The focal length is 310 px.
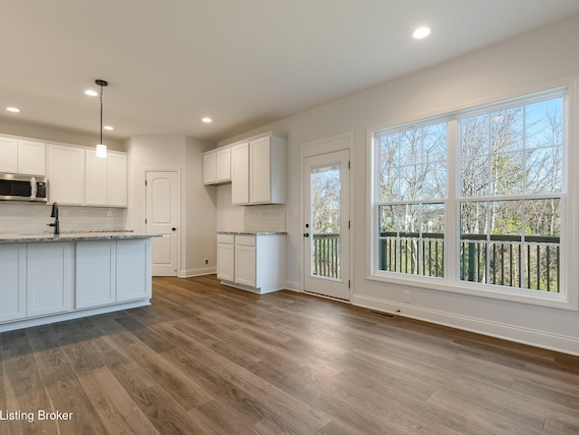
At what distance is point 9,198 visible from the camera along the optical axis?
482cm

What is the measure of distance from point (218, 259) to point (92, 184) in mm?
2800

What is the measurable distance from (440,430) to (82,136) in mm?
6870

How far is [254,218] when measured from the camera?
18.4 ft

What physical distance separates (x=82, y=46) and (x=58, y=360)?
278 centimetres

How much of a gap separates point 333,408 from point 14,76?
464 cm

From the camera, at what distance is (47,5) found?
2.34 meters

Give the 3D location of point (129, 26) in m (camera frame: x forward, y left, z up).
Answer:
(2.62, 1.37, 1.63)

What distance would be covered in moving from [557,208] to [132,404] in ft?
11.7

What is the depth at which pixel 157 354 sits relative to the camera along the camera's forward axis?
8.31ft

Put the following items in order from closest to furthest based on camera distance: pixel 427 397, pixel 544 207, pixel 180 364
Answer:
1. pixel 427 397
2. pixel 180 364
3. pixel 544 207

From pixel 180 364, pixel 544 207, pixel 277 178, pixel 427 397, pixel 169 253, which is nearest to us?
pixel 427 397

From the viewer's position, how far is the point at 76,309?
11.2ft

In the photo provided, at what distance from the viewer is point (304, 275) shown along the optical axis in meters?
4.71

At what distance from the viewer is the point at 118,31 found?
267 centimetres

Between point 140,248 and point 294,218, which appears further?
point 294,218

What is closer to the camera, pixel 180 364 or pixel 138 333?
pixel 180 364

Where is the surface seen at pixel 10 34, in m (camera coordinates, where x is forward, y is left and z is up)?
(2.67, 2.45, 1.61)

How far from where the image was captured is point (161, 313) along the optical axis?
367cm

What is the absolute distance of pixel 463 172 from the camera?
128 inches

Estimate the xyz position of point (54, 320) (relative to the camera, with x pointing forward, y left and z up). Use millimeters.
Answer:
(3342, 2575, -1125)

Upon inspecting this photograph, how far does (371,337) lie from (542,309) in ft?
4.78

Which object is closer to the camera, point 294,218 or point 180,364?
point 180,364
